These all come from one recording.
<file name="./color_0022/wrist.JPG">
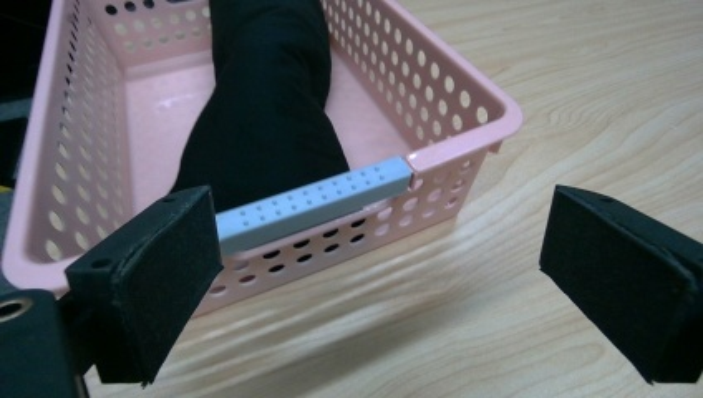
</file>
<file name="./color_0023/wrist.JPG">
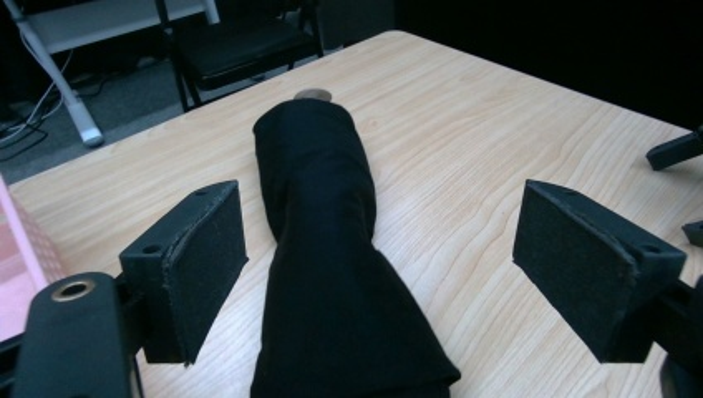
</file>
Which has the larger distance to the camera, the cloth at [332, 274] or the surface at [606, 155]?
surface at [606, 155]
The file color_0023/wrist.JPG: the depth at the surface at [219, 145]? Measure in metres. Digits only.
0.400
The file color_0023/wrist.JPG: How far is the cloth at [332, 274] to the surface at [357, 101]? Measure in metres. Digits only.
0.298
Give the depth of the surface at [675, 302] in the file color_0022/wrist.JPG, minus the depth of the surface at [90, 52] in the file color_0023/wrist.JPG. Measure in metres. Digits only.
-1.760
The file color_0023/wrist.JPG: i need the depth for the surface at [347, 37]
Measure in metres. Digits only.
1.333
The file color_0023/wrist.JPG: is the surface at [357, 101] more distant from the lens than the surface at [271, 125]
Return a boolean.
true
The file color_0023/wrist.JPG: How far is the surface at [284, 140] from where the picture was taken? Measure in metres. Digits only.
0.299
